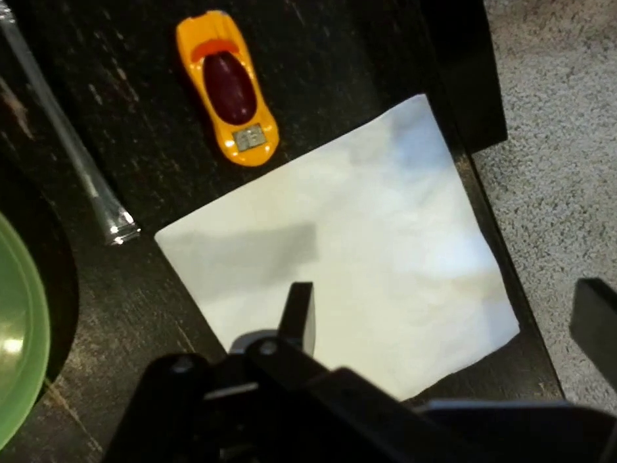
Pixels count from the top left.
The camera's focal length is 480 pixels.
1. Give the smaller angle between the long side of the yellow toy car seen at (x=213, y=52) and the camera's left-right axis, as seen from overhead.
68 degrees
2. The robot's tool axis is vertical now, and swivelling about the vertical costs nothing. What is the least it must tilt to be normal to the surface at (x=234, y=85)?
5 degrees
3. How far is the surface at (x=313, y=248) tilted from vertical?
89 degrees
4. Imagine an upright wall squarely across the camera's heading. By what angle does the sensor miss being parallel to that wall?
77 degrees
